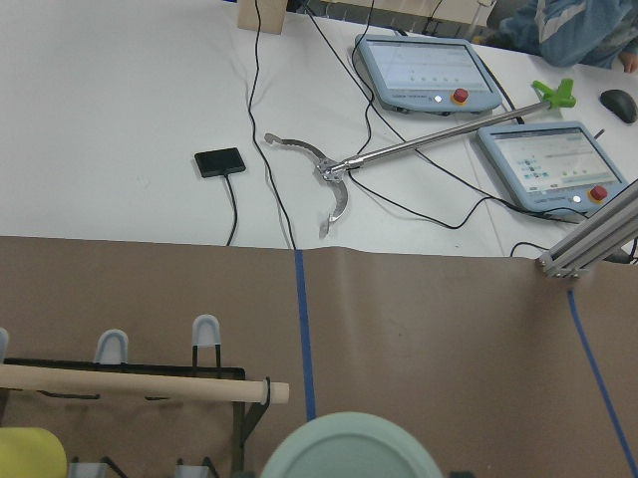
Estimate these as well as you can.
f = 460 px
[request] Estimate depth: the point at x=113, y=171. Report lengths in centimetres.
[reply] About 70.4 cm.
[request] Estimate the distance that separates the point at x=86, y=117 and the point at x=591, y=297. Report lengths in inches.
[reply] About 32.7 in.
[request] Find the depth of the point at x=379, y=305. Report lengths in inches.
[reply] About 22.9 in.
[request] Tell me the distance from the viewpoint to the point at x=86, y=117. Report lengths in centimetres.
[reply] About 74.5 cm.
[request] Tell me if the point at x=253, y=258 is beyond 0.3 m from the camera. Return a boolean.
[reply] True
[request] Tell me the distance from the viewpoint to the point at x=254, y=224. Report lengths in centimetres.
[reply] About 72.9 cm.
